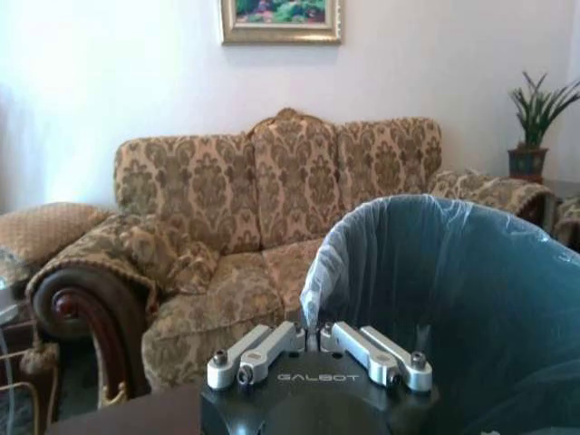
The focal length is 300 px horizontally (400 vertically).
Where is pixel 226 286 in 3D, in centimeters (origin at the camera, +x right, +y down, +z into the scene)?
(-28.8, 21.6, 126.6)

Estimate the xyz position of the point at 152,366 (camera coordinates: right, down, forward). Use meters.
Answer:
(-0.514, 0.404, 1.074)

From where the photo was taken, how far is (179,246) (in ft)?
4.43

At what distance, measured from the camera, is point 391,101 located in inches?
86.95

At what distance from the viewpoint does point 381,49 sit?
213.6 cm

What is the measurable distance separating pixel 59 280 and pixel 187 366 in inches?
19.09

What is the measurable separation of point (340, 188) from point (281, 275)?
687 mm

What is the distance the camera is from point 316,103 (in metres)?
2.07

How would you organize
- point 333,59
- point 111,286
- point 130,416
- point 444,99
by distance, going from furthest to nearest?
point 444,99
point 333,59
point 111,286
point 130,416

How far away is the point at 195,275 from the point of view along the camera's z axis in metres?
1.26

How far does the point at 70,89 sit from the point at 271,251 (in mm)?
1361

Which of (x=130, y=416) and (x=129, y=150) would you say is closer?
(x=130, y=416)

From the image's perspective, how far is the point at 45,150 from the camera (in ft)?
5.60

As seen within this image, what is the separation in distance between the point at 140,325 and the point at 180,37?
4.400ft

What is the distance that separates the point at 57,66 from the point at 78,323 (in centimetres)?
126.9

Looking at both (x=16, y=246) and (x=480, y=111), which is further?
(x=480, y=111)

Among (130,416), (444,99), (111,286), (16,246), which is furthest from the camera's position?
(444,99)

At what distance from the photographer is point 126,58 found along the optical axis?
174.7 centimetres

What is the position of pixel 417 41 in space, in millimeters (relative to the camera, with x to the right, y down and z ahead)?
(933, -1004, 2196)

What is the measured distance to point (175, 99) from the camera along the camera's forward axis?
184.4 centimetres

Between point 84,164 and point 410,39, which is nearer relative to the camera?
point 84,164

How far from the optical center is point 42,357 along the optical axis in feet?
3.31

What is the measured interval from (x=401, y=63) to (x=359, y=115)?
0.44 meters
